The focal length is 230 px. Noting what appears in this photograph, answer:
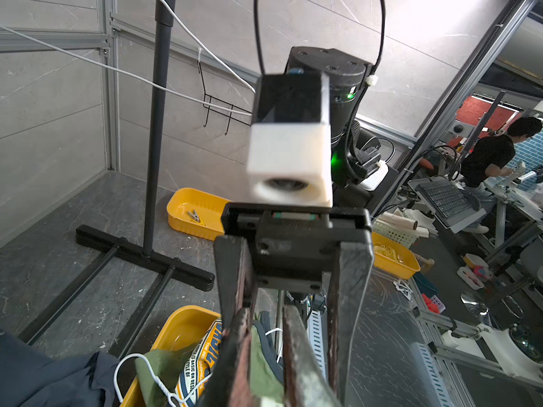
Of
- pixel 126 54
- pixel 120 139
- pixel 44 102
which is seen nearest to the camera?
pixel 44 102

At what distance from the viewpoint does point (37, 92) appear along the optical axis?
53.4 centimetres

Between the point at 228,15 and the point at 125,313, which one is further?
the point at 228,15

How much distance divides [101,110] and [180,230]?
0.470 metres

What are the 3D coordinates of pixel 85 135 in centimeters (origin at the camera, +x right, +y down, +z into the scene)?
(-60.4, -20.6, 71.8)

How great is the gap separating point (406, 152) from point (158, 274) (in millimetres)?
857

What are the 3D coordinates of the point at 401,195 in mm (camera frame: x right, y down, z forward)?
(497, -29, 880)

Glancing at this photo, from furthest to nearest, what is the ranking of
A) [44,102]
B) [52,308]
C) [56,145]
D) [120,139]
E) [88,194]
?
[120,139], [88,194], [56,145], [44,102], [52,308]

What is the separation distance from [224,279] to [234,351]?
74 mm

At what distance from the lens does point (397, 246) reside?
1053mm

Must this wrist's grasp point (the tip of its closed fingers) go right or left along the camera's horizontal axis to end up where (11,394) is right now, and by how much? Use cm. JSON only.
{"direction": "left", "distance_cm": 38.1}

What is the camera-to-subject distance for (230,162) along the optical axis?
0.876 m

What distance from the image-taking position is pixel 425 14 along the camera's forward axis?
0.598m

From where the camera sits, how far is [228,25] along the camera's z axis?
64.4 centimetres

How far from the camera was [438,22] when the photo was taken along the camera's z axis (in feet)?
1.986

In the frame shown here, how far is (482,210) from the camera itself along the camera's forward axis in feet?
3.041

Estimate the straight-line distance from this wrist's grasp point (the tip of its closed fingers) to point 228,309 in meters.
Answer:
0.058

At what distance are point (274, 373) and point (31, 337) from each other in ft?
1.650

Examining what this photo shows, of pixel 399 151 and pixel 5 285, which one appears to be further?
pixel 399 151

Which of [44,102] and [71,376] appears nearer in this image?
[71,376]

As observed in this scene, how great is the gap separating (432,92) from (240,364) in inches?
34.48

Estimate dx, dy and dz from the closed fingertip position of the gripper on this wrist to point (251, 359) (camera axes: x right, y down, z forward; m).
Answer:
(-0.005, -0.002, -0.026)

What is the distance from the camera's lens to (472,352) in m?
0.805

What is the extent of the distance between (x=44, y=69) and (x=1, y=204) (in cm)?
32.3

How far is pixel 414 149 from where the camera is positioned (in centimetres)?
75.9

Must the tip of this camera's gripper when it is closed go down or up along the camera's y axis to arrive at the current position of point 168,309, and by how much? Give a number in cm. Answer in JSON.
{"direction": "down", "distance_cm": 19.9}

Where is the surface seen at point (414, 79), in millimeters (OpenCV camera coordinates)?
(428, -349, 678)
